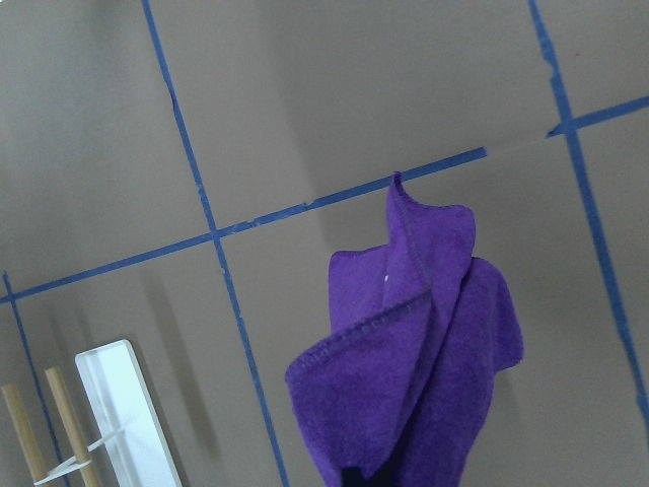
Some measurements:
- From this vantage point, how far off is pixel [79, 246]? Use cm. Round it.
- About 66 centimeters
- Distance of pixel [591, 335] from camera < 30 centimeters? (yes/no)
- No
- Order pixel [86, 385] and pixel [525, 144] by distance to the camera: which is closest?
- Pixel [525, 144]
- does pixel [594, 141] sit closer to the lens than pixel [69, 275] does
(yes/no)
- Yes
- What is the distance between the camera and pixel [151, 325]? Use cm. Round it.
- About 63 centimeters
- Length of the straight line joining pixel [79, 246] and pixel [525, 144]? Use cm. Round it.
- About 59 centimeters
